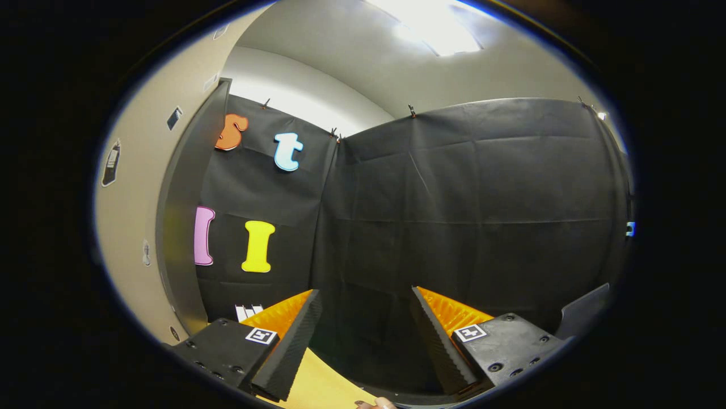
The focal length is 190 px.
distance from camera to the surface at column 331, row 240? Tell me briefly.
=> The surface at column 331, row 240 sits about 999 mm away.
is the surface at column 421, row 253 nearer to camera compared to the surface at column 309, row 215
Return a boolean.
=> True
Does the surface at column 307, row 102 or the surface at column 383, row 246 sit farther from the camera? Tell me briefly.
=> The surface at column 307, row 102 lies farther out.
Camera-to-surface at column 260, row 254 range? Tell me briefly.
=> 817 mm or so.
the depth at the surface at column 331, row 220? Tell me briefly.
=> Somewhere near 1039 mm.
